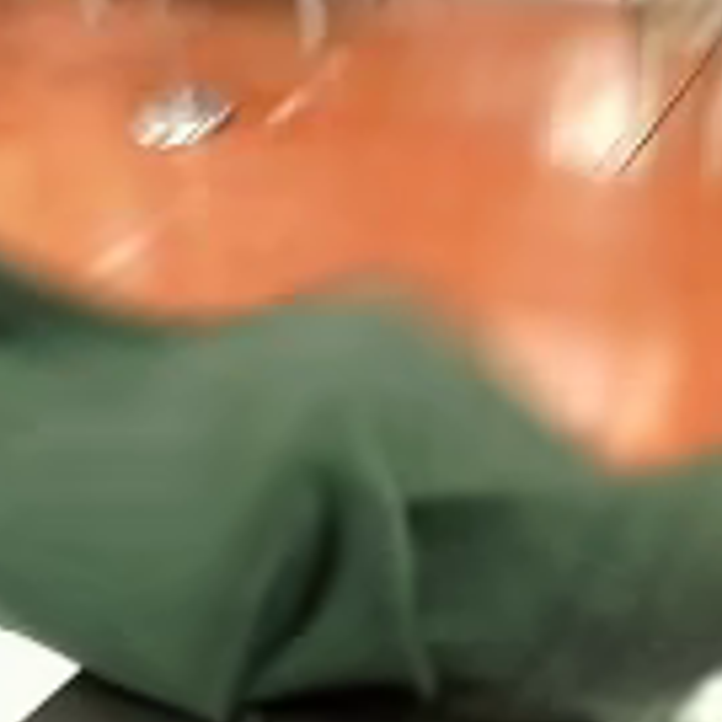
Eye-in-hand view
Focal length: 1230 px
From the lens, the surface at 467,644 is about 5.4 inches away.
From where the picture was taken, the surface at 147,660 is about 5.4 inches away.
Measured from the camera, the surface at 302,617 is 5.2 inches away.
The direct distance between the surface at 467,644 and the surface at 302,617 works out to 0.7 inches.
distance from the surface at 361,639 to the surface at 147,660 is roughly 1.0 inches
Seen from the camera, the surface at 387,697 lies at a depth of 5.5 inches.
